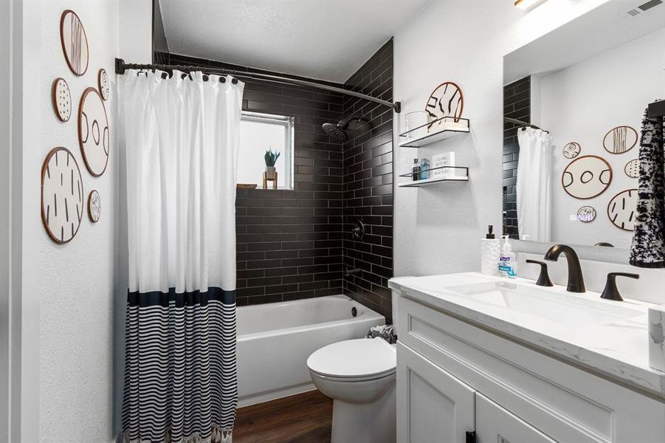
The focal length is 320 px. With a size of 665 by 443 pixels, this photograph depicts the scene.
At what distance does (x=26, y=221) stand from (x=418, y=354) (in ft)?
4.06

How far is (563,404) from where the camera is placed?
2.36 ft

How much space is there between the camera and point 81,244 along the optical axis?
1.18m

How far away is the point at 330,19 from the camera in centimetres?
217

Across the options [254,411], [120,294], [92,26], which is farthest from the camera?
[254,411]

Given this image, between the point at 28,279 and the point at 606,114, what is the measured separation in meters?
1.81

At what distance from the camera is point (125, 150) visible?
5.57 feet

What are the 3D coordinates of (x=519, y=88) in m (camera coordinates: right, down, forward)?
(0.83, -0.59, 1.43)

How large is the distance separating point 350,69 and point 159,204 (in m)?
2.12

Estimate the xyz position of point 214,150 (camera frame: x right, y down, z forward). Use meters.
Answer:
(-0.64, -0.38, 1.74)

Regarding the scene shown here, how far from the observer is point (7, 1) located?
72cm

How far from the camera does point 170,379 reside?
1663 millimetres

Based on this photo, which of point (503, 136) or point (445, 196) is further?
point (445, 196)

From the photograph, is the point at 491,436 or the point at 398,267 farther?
the point at 398,267

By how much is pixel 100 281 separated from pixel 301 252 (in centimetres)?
182

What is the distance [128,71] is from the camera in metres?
1.63

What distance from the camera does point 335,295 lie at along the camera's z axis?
3.20 m

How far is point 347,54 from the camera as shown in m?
2.66

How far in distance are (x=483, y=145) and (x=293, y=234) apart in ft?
6.18

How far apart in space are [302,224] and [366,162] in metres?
0.84

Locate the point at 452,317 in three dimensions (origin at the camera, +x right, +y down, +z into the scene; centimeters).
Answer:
(39, 31, 104)

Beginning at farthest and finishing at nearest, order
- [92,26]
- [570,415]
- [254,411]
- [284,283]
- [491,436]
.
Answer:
[284,283]
[254,411]
[92,26]
[491,436]
[570,415]

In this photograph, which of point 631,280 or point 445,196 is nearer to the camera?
point 631,280
